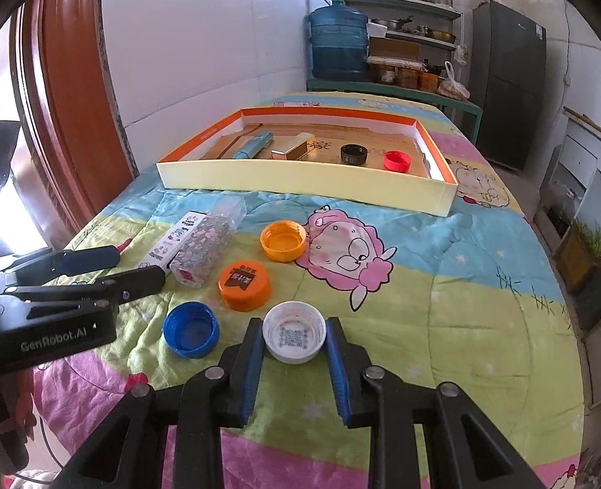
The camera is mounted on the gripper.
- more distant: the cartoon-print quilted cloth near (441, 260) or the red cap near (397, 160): red cap
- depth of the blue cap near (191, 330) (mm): 126
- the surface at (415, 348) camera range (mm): 116
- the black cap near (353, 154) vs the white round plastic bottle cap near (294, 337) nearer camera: white round plastic bottle cap
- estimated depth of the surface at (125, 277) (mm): 119
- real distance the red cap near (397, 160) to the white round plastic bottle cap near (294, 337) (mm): 236
